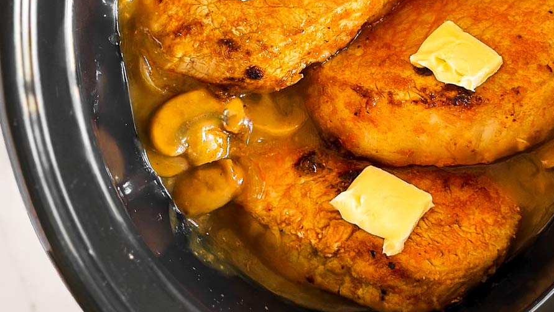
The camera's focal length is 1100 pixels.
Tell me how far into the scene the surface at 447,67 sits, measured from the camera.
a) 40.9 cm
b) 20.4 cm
a)
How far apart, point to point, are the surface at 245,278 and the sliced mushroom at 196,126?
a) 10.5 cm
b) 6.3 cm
b)
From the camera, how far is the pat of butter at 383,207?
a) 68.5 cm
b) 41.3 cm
b)
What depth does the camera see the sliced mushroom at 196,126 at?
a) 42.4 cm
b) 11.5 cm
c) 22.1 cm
a)
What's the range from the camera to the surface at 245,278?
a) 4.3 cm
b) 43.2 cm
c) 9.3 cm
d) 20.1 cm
b)
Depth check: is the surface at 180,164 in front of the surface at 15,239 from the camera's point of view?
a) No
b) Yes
b)
